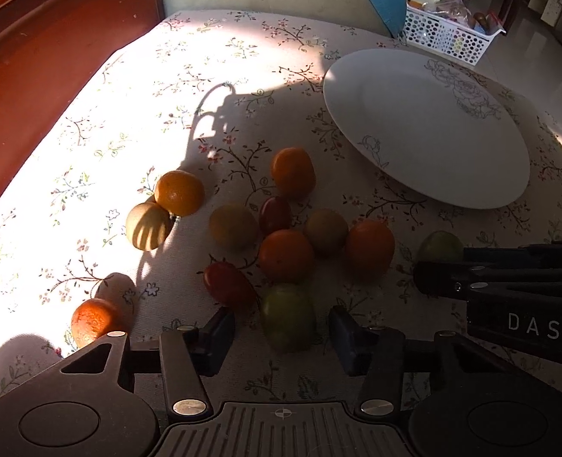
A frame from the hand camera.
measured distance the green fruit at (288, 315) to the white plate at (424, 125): 21 centimetres
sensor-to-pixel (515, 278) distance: 10 centimetres
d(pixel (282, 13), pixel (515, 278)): 40 centimetres
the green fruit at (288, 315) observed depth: 15 centimetres
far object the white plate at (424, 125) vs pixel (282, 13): Pixel (282, 13)
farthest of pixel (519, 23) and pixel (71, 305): Pixel (519, 23)
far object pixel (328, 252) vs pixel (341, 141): Pixel (341, 141)
